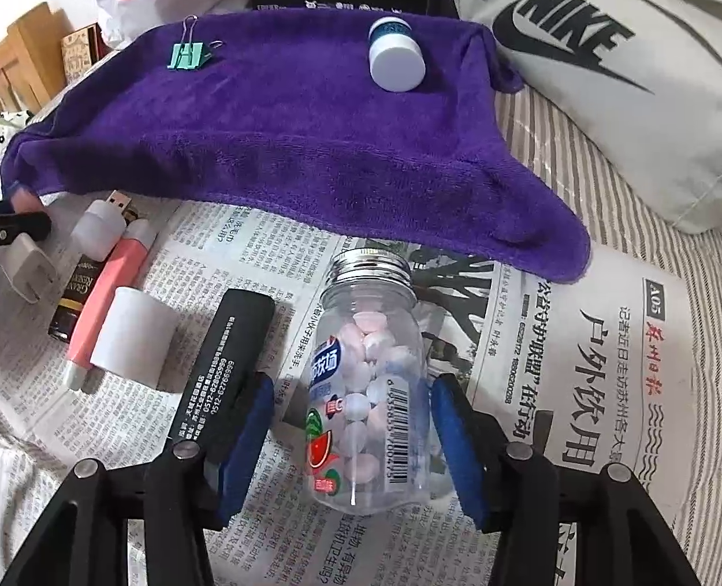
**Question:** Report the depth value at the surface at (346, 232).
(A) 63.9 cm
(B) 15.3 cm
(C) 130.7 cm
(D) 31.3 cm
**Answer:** (B)

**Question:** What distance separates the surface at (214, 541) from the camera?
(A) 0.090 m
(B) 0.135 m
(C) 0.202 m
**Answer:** (A)

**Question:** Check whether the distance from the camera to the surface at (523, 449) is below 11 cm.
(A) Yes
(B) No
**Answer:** (A)

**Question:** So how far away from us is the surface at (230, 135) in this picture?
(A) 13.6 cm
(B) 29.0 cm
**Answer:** (A)

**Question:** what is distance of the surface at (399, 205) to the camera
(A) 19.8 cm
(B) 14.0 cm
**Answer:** (B)

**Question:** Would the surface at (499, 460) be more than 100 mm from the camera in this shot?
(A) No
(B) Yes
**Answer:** (A)

